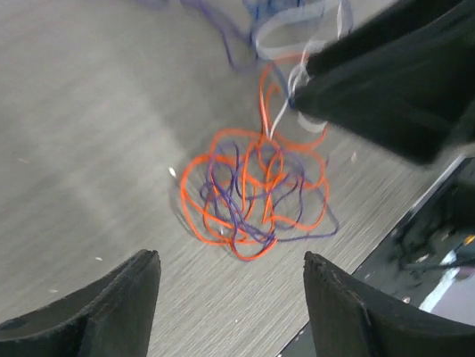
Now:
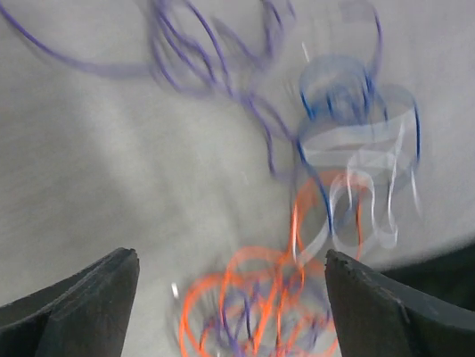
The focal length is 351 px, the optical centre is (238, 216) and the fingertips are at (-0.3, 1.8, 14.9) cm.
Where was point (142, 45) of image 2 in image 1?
out of view
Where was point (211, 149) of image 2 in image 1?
[179, 52]
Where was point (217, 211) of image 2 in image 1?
[193, 104]
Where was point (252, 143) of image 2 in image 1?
[211, 43]
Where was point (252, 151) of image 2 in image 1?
[212, 50]
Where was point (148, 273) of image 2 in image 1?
[148, 160]
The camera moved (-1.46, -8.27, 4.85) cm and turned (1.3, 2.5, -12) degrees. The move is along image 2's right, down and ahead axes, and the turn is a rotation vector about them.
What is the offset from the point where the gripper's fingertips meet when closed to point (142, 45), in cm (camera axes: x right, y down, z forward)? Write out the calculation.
Same point in image 1: out of view, so can't triangulate
Depth by eye ≈ 17.8 cm
Right of the camera = (x - centre x) * depth / focal length = (142 - 238) * 17.8 / 351 = -4.9 cm
Down from the camera = (y - centre y) * depth / focal length = (45 - 216) * 17.8 / 351 = -8.7 cm
Offset = (right, down, depth) - fingertips = (-4.9, -8.7, 17.8) - (-0.3, 1.8, 14.9) = (-4.6, -10.5, 2.9) cm
Would closing now pinch that exact spot? no
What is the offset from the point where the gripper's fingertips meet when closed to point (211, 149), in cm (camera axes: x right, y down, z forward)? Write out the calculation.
Same point in image 1: (179, 52)
Lens distortion: small
Corrected for the turn = (179, 52) rotated by (-1.3, -2.5, 12) degrees = (198, 50)
Disparity in y = 50 - 149 = -99 px
Pixels from centre = 50 - 216 = -166 px
Depth = (focal length * move down - pixels from centre * move ahead) / disparity = (351 * (-8.27) - (-166) * 4.85) / (-99) = (-2902.77 - (-805.1)) / (-99) = -2097.67 / (-99) = 21.2 cm
Right of the camera = (x - centre x) * depth / focal length = (211 - 238) * 21.2 / 351 = -1.6 cm
Down from the camera = (y - centre y) * depth / focal length = (149 - 216) * 21.2 / 351 = -4.0 cm
Offset = (right, down, depth) - fingertips = (-1.6, -4.0, 21.2) - (-0.3, 1.8, 14.9) = (-1.3, -5.8, 6.3) cm
Would closing now pinch that exact spot? no
